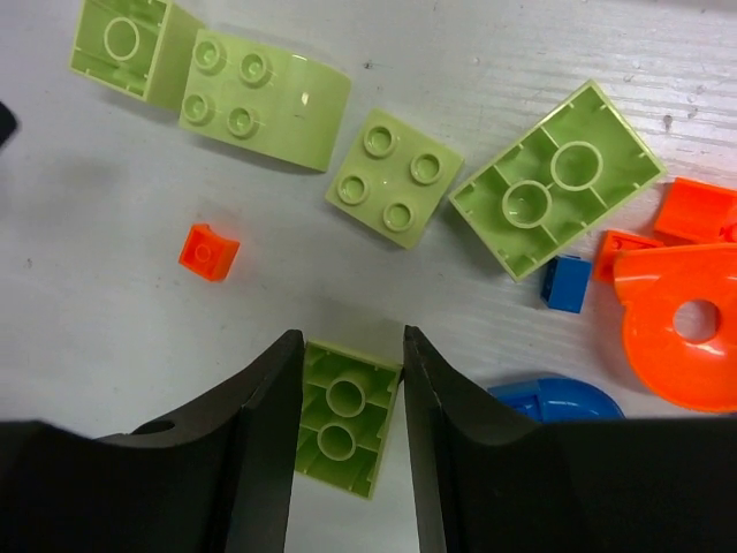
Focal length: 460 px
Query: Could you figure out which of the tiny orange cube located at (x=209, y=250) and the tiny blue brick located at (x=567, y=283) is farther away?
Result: tiny orange cube
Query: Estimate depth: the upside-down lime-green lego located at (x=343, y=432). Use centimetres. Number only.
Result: 14.4
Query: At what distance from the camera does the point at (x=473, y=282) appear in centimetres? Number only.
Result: 15.3
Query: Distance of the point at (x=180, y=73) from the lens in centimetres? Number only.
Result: 14.9
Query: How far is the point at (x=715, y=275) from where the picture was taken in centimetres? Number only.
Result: 12.3
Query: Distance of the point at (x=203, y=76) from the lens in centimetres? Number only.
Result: 14.2
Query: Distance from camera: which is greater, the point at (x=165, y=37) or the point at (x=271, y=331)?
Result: point at (x=271, y=331)
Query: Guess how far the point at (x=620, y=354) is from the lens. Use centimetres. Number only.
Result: 14.6
